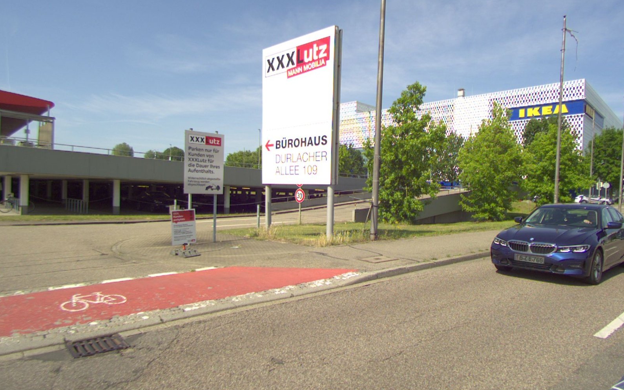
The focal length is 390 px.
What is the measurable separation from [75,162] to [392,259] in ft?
64.3

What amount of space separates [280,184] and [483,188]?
68.3 ft

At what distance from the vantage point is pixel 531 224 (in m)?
8.24

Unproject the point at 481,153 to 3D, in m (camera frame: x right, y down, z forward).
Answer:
(11.49, -2.67, 26.35)

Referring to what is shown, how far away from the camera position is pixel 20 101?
34.3 meters

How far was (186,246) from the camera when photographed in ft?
35.6

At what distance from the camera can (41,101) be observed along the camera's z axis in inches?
1394

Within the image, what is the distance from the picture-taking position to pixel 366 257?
889cm

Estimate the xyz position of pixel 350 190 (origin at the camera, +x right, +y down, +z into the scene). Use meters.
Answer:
(3.68, -0.42, 37.16)

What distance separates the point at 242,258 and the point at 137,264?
2.21 m

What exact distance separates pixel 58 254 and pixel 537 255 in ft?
34.7

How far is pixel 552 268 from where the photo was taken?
7.13 m

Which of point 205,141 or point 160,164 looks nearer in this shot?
point 205,141

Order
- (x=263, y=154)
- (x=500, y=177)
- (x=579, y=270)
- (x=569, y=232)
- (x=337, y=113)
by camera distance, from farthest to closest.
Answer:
(x=500, y=177)
(x=263, y=154)
(x=337, y=113)
(x=569, y=232)
(x=579, y=270)

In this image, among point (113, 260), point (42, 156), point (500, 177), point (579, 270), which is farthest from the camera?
point (500, 177)

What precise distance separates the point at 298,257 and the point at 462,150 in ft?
74.2

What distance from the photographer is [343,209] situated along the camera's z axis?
2776 centimetres

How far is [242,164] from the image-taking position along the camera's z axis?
1133 inches

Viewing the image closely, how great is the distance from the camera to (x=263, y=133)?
41.7 ft

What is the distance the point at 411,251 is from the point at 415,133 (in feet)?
32.0

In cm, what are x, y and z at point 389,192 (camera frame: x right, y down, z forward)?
(383, -10, 1930)

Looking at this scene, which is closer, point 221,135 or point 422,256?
point 422,256
